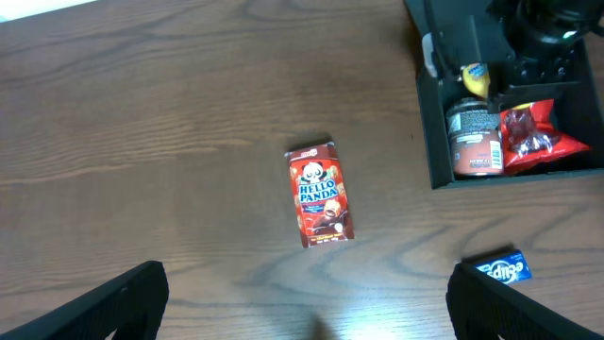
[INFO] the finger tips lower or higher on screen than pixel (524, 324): higher
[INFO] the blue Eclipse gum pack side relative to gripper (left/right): right
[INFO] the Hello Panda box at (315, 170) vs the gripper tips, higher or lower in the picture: higher
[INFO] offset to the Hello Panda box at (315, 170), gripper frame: 1.7 centimetres right, then 12.7 centimetres down, then 33.3 centimetres forward
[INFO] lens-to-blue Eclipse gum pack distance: 41.7 centimetres
